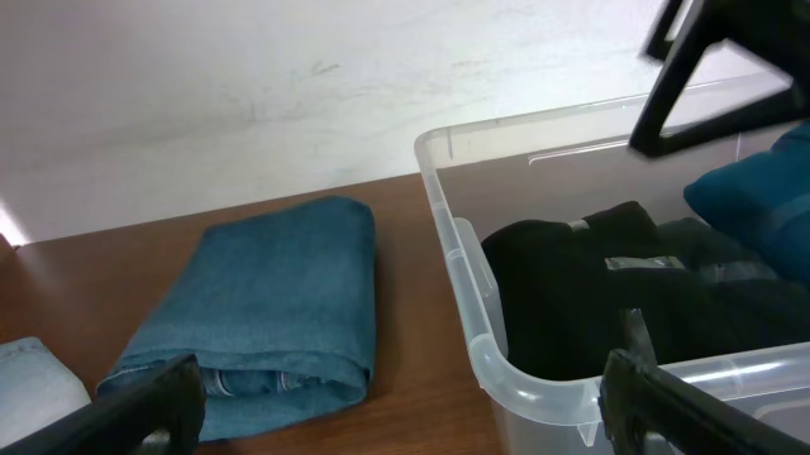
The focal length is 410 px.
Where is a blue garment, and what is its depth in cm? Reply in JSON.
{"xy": [266, 310], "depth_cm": 31.7}
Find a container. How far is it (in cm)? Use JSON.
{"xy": [544, 164], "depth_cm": 36.9}
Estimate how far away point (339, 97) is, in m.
0.57
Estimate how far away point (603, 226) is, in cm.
30.1
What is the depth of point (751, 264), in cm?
28.1
